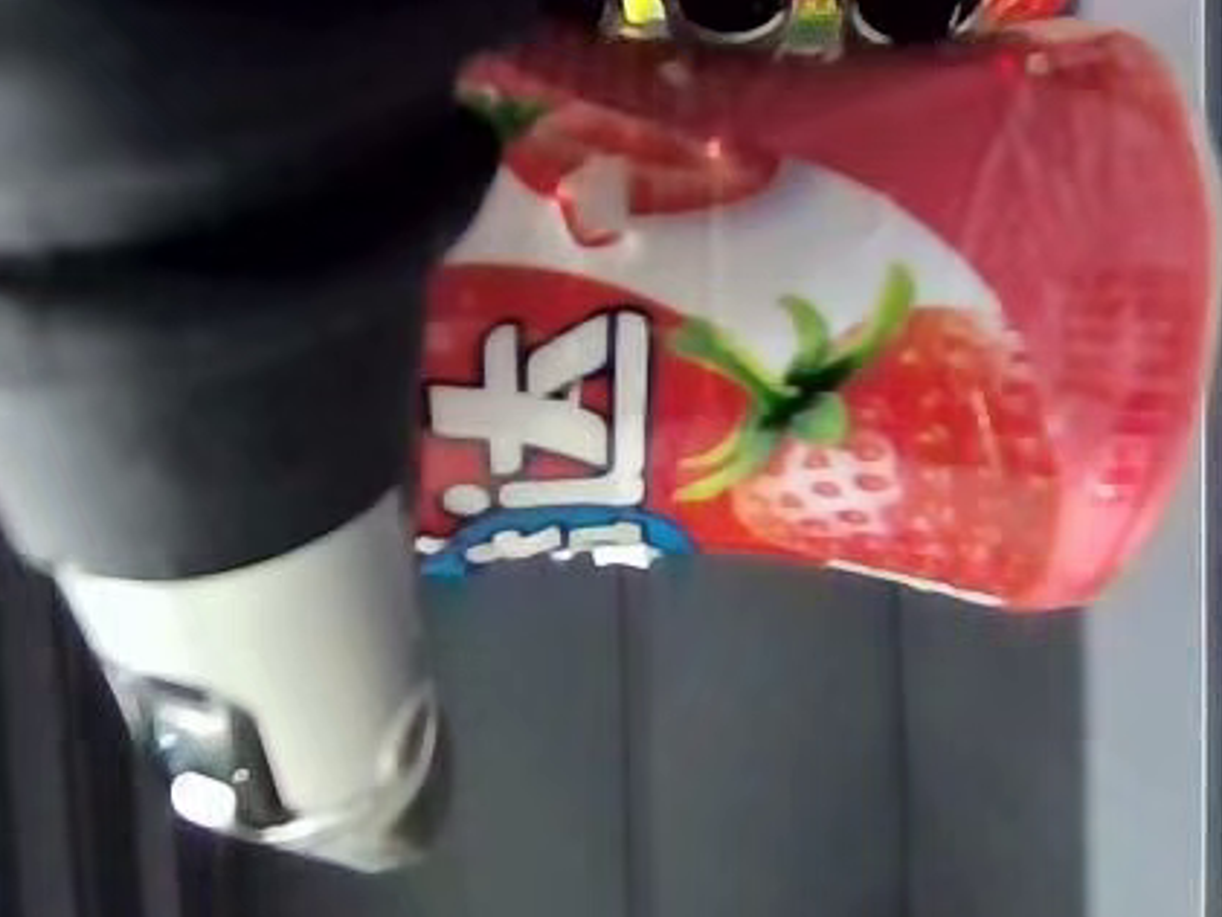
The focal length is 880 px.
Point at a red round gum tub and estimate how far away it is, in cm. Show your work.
Pixel: (901, 355)
Opposite edges: (798, 562), (844, 59)
Size in the image = sqrt((844 - 798)^2 + (562 - 59)^2) = 505 px
Real size: about 5.0 cm
Distance = focal length * real size / size in the image = 880 * 5.0 / 505 = 8.7 cm
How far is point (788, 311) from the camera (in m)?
0.084
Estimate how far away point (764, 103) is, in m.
0.084
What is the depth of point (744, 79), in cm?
8.5
